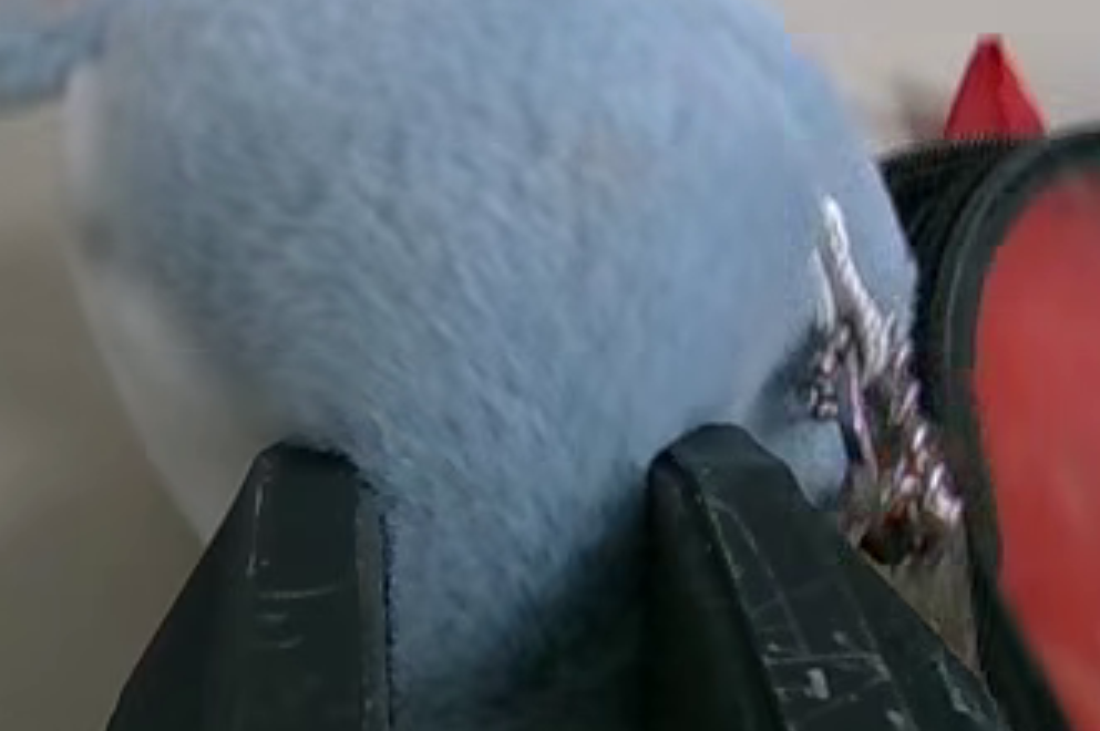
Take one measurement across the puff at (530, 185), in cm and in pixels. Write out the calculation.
Real span ≈ 5.8 cm
Edges: (168, 483), (756, 0)
Apparent span = √((756 - 168)² + (483 - 0)²) = 761 px
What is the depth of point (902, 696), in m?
0.067
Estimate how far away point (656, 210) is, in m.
0.088
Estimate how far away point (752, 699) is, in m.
0.066
